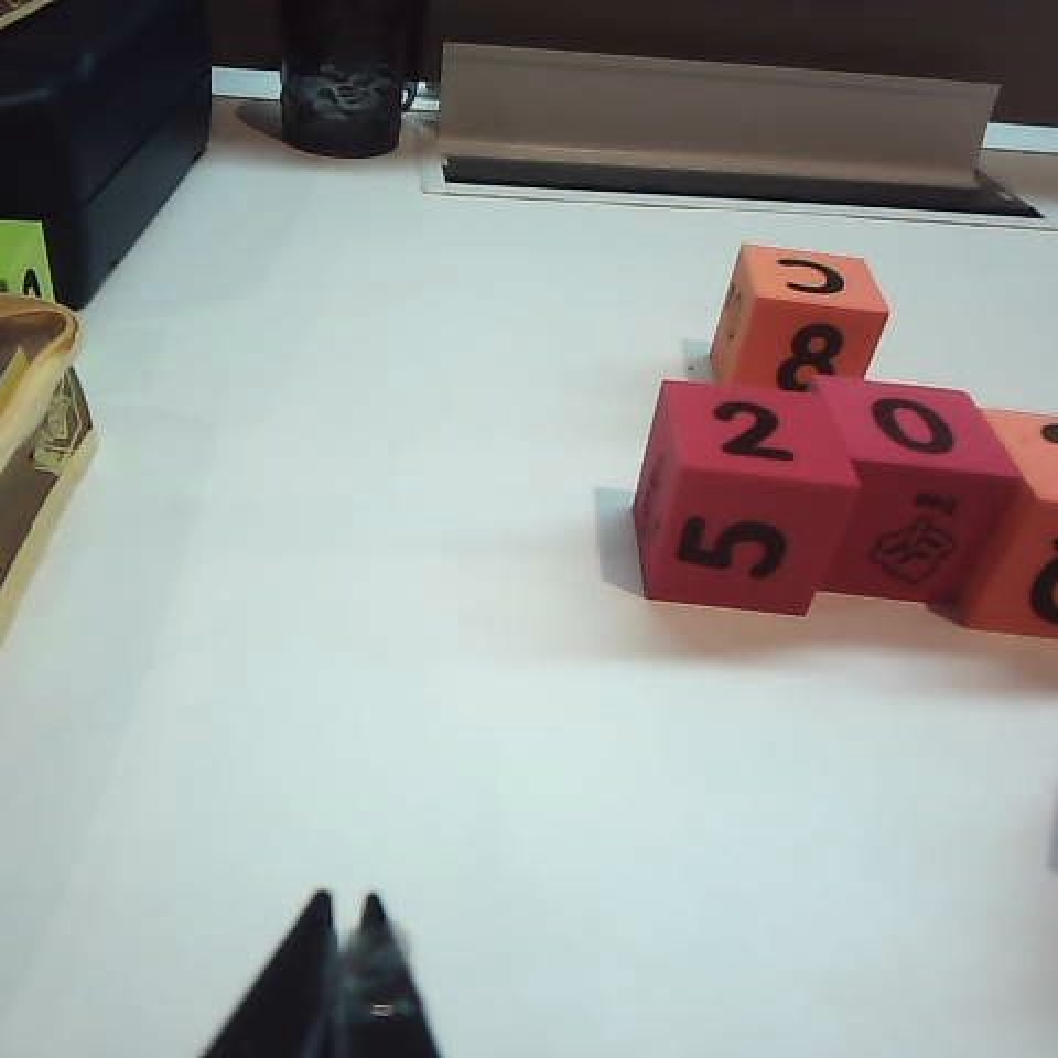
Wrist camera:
How wide is the red block seen at x=748, y=483 where the fingers would close on it?
Answer: Roughly 6.6 cm
How much distance separates the camera from the orange block seen at x=1052, y=571?
Answer: Roughly 29.9 cm
I'm wondering how far the red block seen at x=748, y=483 is from the orange block seen at x=1052, y=571.
Answer: Roughly 9.9 cm
Give me the depth of the red block seen at x=748, y=483.
Answer: Roughly 28.4 cm
